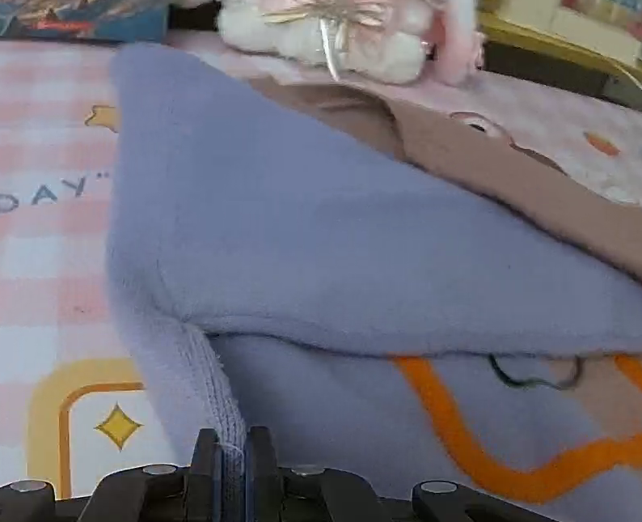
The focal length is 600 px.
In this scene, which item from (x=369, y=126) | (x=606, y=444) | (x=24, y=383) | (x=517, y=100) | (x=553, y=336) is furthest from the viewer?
(x=517, y=100)

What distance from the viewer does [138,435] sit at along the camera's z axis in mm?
185

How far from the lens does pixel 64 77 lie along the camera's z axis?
353 mm

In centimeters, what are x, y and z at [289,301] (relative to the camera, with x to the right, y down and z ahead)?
(-1.1, 1.4, 21.1)

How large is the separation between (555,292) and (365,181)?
0.103 meters

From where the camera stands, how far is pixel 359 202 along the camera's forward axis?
26.1 centimetres

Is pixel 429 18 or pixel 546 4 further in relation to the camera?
pixel 546 4

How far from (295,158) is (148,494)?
0.195 meters

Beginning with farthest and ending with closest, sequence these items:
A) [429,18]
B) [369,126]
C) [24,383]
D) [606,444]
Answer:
[429,18] → [369,126] → [606,444] → [24,383]

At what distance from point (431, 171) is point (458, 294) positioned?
7.9 cm

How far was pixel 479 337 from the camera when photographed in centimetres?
23.5

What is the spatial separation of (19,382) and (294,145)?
0.156 metres

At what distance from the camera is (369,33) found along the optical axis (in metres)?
0.417

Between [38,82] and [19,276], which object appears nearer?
[19,276]

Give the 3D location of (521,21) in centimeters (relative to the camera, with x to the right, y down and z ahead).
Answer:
(21.2, -24.7, 56.9)

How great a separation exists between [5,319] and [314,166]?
146mm

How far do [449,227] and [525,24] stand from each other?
1.341 feet

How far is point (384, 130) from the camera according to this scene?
32.7 cm

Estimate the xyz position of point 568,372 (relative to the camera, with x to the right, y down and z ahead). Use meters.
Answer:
(0.109, 0.047, 0.245)

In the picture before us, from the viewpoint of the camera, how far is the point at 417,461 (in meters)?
0.187

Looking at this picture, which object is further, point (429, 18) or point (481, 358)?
point (429, 18)

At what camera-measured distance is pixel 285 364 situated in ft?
0.644

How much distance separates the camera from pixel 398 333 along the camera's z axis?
222 mm
